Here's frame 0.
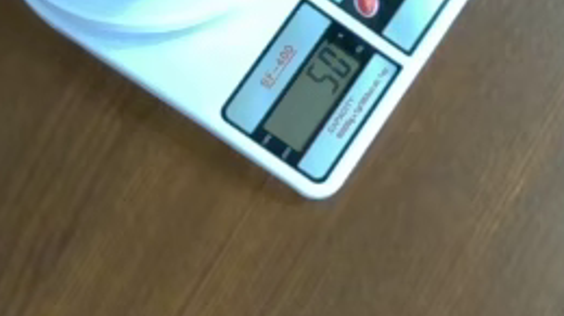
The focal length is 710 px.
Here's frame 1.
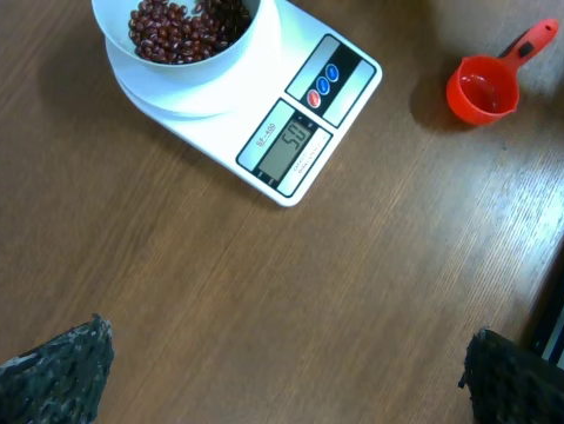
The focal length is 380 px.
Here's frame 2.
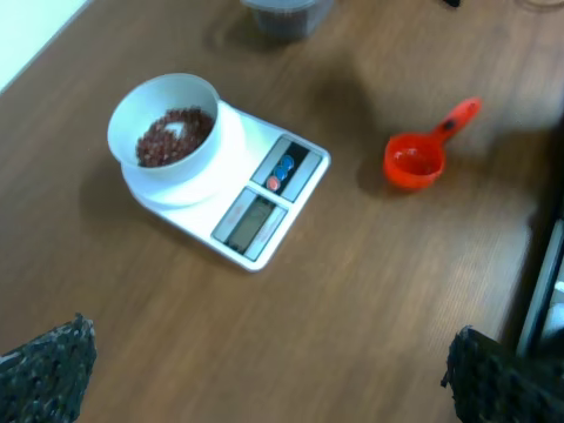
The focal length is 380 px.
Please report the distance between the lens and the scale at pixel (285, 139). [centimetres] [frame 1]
32.0 centimetres.
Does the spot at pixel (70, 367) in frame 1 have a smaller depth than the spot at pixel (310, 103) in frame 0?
Yes.
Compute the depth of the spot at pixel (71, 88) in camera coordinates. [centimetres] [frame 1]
34.9 centimetres.
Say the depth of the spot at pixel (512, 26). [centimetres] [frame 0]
34.3 centimetres.
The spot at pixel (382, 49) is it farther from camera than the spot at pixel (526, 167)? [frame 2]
Yes.
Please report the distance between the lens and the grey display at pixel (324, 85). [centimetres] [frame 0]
32.1 centimetres.
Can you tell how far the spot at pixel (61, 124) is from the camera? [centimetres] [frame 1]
34.3 centimetres.
